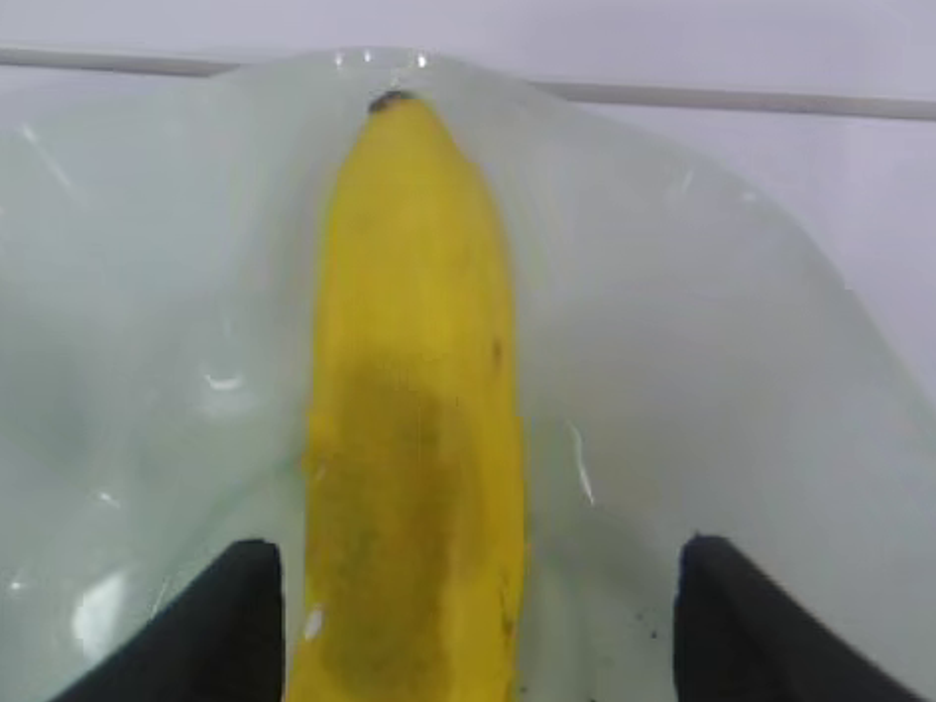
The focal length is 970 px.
Is the banana left or right of the gripper, and by how much, in cm?
Answer:
left 1.1 centimeters
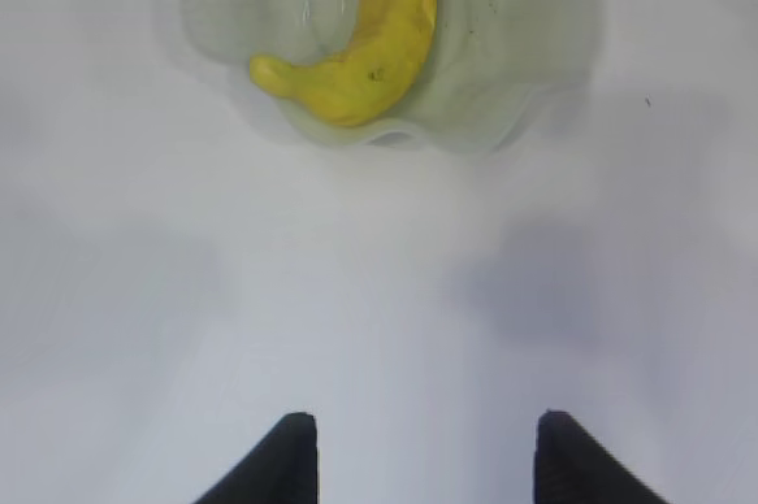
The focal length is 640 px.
Is the plate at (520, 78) left or right of the gripper, and by how much, in cm?
Answer:
right 5.5 centimeters
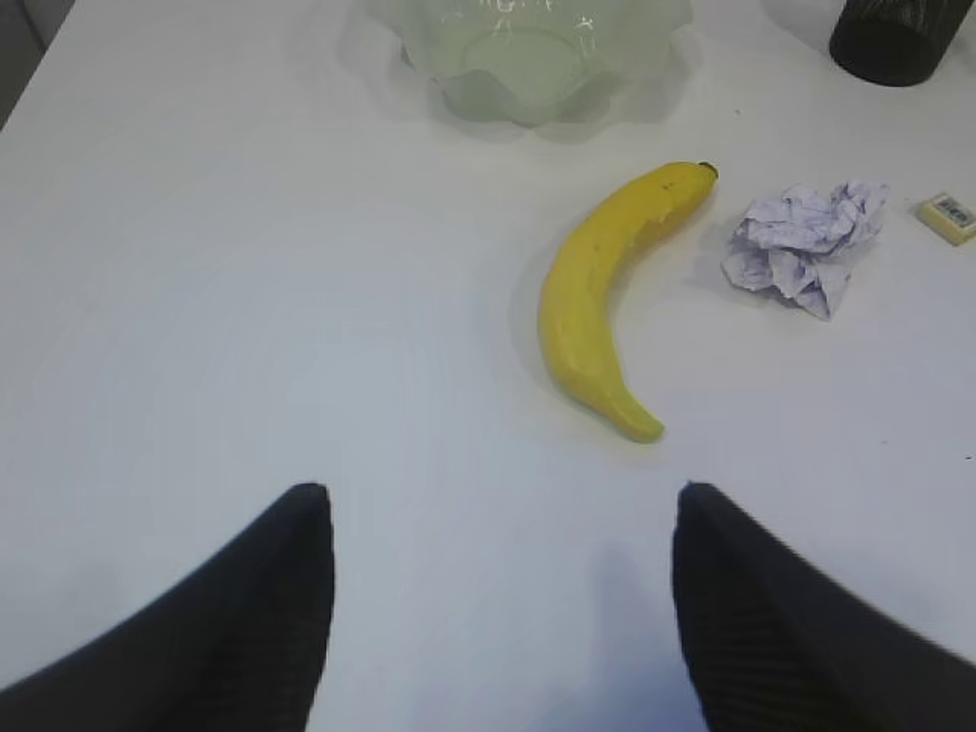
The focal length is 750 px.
Is the yellow banana at (598, 296) left or right of the gripper, and by how much, in cm?
Answer:
right 5.3 centimeters
